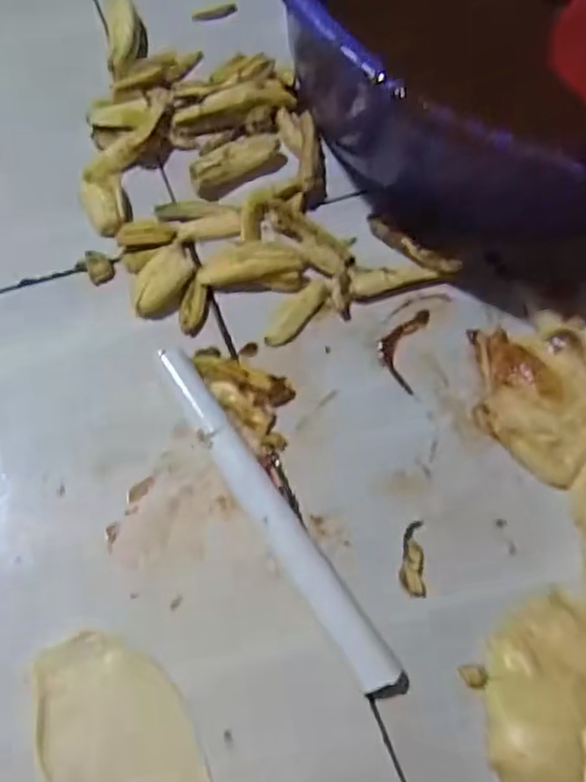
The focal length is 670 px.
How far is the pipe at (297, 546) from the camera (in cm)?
40.3
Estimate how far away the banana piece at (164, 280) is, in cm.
45.8
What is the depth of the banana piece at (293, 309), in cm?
46.3
